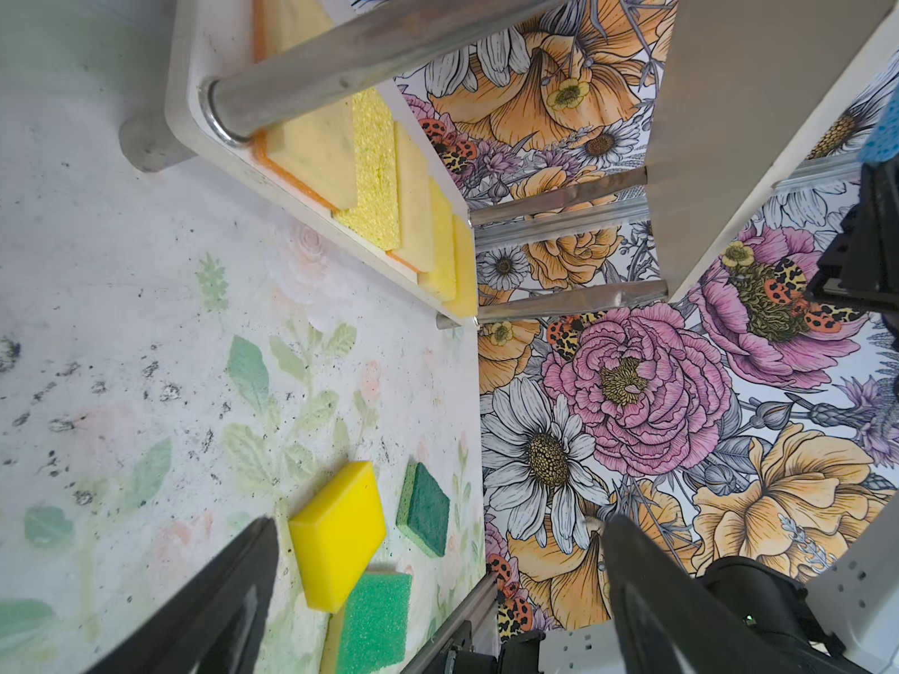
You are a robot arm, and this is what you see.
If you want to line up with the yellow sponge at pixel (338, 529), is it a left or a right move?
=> My answer: left.
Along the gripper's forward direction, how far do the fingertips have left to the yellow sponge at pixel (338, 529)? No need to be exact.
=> 0.13 m more.
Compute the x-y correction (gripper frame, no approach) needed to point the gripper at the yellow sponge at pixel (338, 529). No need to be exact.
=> Move 0.08 m left and 0.18 m down.
